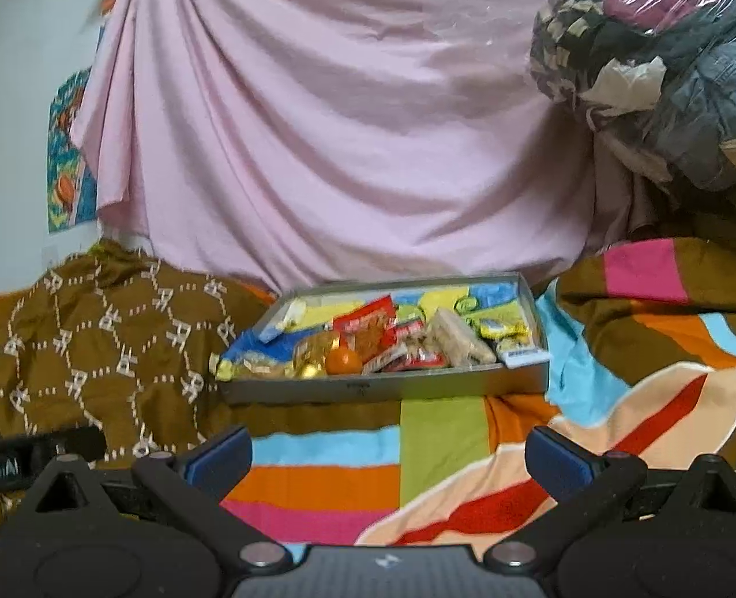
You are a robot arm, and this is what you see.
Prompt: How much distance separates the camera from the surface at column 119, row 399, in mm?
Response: About 394 mm.

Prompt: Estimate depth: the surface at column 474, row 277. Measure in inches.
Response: 23.2 in or so.

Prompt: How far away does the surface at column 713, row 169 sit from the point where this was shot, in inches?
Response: That's 13.2 in.

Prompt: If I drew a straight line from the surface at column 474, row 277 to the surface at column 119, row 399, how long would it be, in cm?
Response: About 47.8 cm.

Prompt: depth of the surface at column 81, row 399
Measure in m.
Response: Around 0.380 m.

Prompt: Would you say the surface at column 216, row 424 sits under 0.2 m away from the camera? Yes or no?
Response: No

